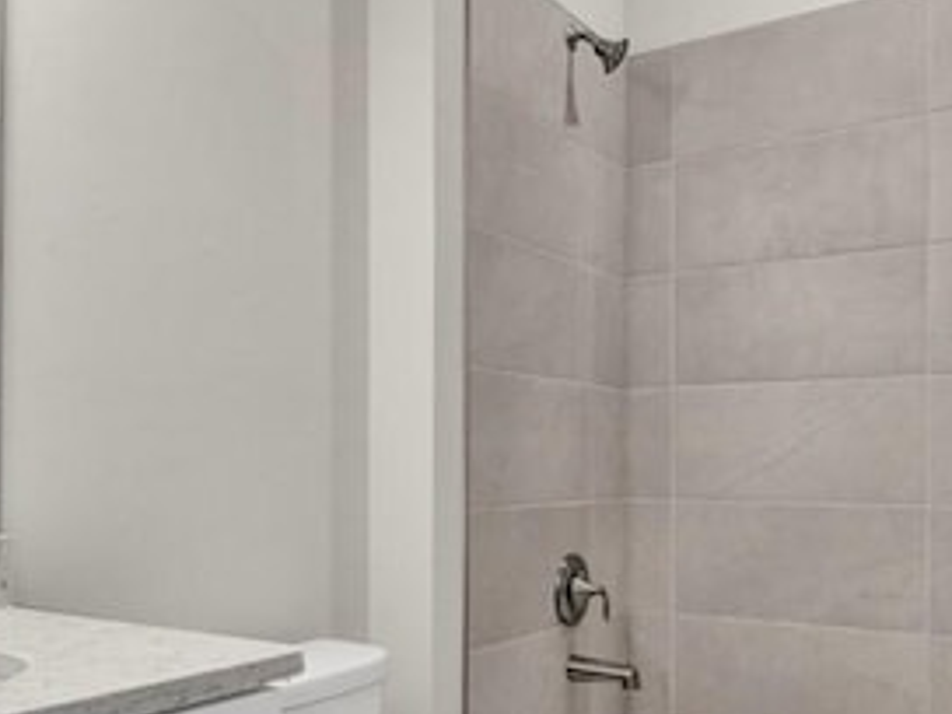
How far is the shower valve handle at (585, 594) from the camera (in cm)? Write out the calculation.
Endpoints: (575, 552), (575, 628)
True size ≈ 17.5 cm
Size in the image = 628 - 552 = 76 px
Focal length ≈ 1070 px
Distance = focal length · true size / size in the image = 1070 · 17.5 / 76 = 246.4 cm
